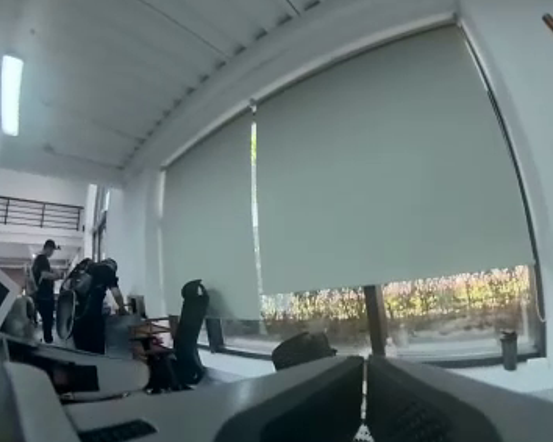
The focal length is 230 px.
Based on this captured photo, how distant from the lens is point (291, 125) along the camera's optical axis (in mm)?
1729

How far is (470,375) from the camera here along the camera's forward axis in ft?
2.42

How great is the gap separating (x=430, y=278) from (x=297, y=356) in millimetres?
816

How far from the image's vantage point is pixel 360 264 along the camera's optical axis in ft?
4.01

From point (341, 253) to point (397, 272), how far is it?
0.35 m

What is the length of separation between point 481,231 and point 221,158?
2134 mm

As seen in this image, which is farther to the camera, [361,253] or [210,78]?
[210,78]

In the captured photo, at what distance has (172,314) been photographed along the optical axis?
8.602 ft

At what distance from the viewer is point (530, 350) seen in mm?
604

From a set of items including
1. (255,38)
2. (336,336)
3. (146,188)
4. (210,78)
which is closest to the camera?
(336,336)

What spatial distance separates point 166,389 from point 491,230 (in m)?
2.30

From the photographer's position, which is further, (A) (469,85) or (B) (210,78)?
(B) (210,78)

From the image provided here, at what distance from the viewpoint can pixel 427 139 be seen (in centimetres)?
106.0

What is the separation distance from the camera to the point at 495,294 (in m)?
0.82

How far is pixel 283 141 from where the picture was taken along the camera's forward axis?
1.75 meters

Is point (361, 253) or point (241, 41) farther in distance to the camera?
point (241, 41)

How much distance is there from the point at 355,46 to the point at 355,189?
1078mm

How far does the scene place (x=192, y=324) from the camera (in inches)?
72.86

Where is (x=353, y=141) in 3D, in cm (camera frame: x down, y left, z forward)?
(-49.5, -44.4, 135.9)

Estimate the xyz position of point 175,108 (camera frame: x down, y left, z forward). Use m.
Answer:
(-1.182, 1.128, 2.547)

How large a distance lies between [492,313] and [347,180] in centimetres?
112.8

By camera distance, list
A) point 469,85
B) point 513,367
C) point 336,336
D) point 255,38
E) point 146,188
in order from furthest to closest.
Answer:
point 146,188 > point 255,38 > point 336,336 > point 469,85 > point 513,367

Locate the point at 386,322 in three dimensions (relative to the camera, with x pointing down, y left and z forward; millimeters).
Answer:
(580, -590, 1153)
